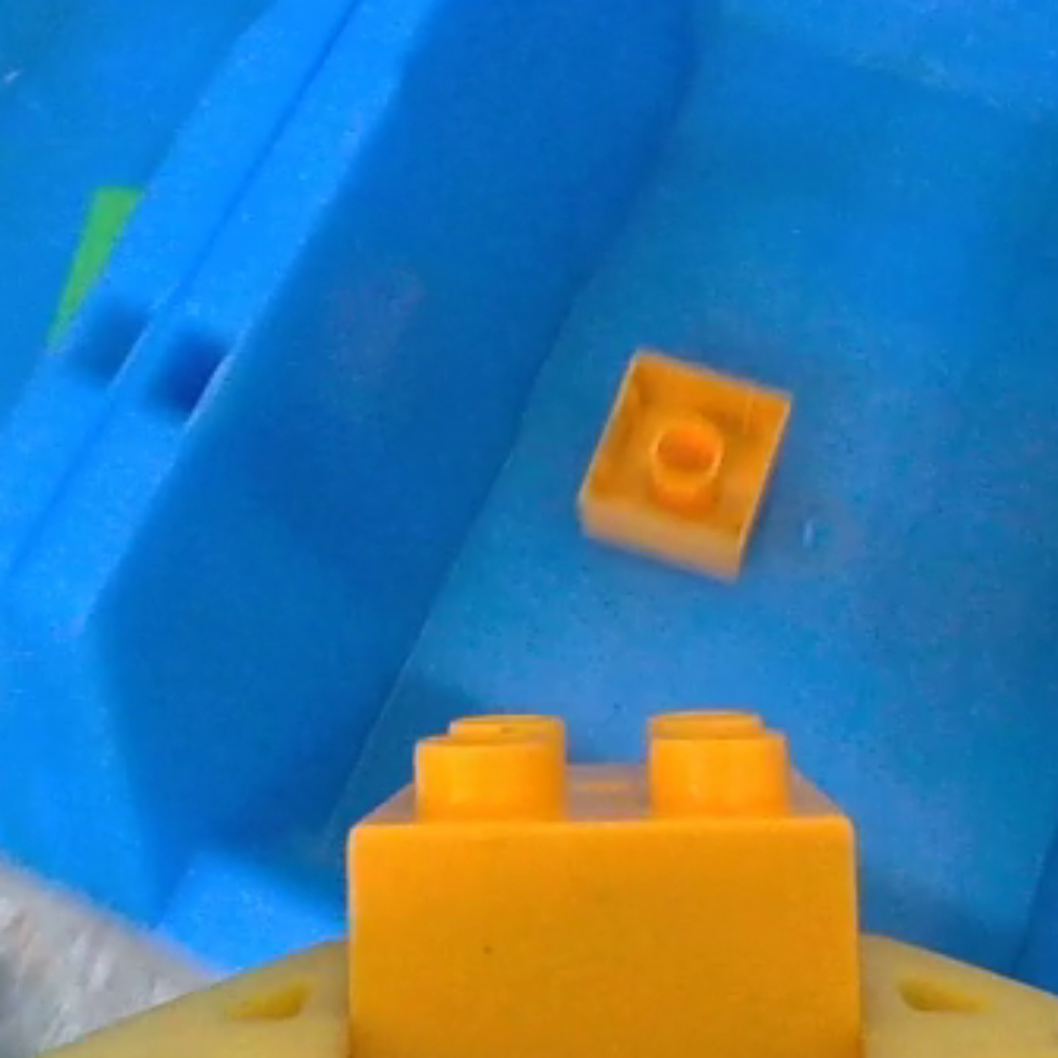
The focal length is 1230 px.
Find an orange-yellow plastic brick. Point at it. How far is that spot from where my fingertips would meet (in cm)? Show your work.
Where the fingertips would meet: at (607, 1005), depth ≈ 9.3 cm
Orange-yellow plastic brick: at (684, 461), depth ≈ 23.6 cm
Ahead = object depth - fingertip depth = 23.6 - 9.3 = 14.3 cm
Right of the fingertips ≈ 1.6 cm
Down from the fingertips ≈ -5.0 cm
Total distance = √(ahead² + right² + down²) = √(14.3² + 1.6² + (-5.0)²) = 15.2 cm
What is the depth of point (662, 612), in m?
0.243
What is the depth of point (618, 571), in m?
0.246
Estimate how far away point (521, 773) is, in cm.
7.8
